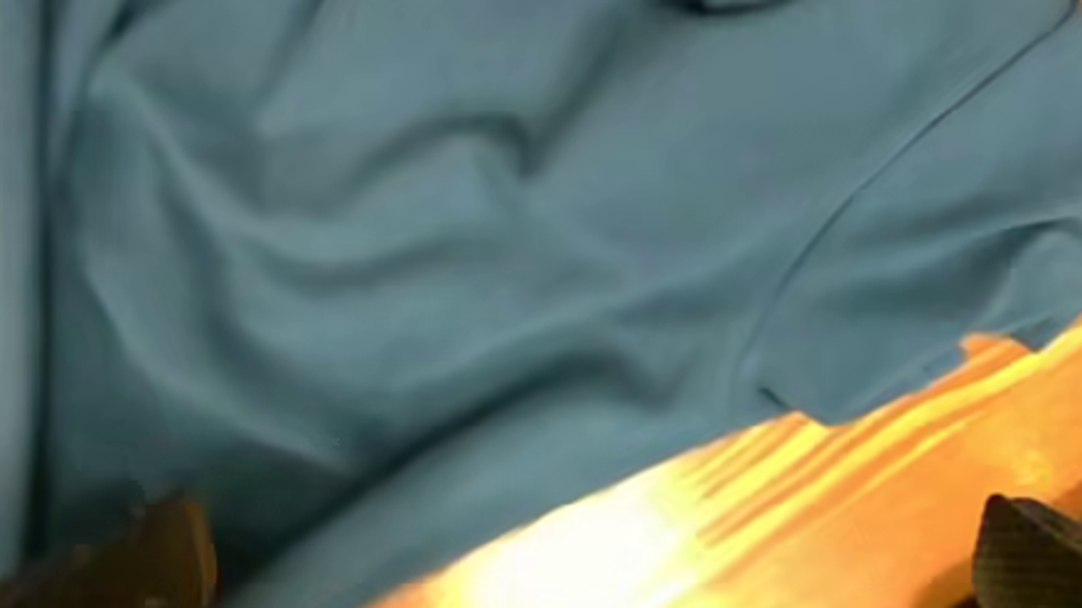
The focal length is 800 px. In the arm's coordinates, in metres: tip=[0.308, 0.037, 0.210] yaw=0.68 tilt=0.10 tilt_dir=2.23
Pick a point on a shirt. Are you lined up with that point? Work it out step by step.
Shirt: pixel (446, 116)
Where the gripper would land: (612, 158)
Gap right in the image: about -0.061 m
Gap up in the image: about 0.011 m
Image right, in the arm's axes = (cos(yaw), sin(yaw)) = (cos(0.68), sin(0.68)) = (0.778, 0.629)
Image up, in the arm's axes = (-sin(yaw), cos(yaw)) = (-0.629, 0.778)
Move = gap right * image right + gap up * image up = -0.061 * (0.778, 0.629) + 0.011 * (-0.629, 0.778) = (-0.054, -0.030) m
Target = tip + move = (0.308, 0.037) + (-0.054, -0.030) = (0.254, 0.007) m
Length of the move = sqrt((-0.054)^2 + (-0.030)^2) = 0.062 m
Lined up (within 0.02 m)? 0.062 >= 0.02, so no
